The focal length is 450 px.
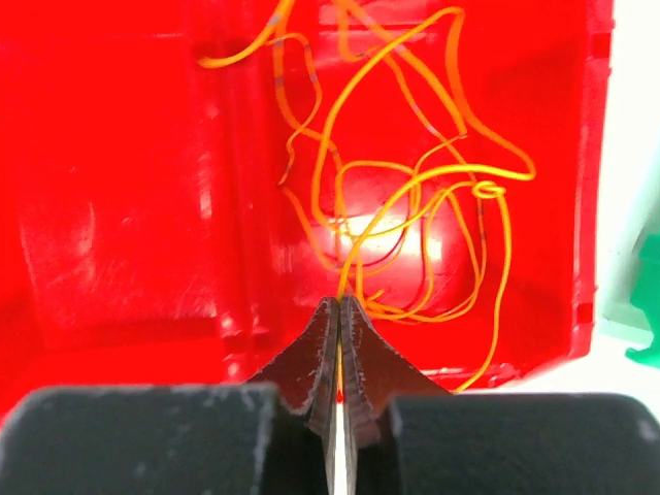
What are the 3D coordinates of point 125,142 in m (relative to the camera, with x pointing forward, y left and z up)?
(0.198, 0.090, 0.046)

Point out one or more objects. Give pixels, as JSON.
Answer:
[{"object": "cables", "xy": [402, 186]}]

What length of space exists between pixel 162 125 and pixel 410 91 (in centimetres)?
11.1

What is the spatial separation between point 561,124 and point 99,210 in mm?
193

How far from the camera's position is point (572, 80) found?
0.141 meters

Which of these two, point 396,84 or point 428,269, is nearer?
point 396,84

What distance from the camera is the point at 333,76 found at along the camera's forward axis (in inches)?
7.52

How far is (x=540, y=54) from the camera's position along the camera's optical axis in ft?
0.510

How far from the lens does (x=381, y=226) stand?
209mm

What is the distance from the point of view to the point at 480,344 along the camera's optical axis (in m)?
0.202

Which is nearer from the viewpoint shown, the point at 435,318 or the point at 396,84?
the point at 396,84

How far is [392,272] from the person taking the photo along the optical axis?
0.214 m

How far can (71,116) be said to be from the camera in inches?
7.65

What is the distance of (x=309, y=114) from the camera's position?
194 mm

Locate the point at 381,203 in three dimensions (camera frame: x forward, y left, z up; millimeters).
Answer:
(206, -24, 21)

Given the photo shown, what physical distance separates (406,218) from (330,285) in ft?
0.158

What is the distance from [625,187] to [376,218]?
5.26 inches
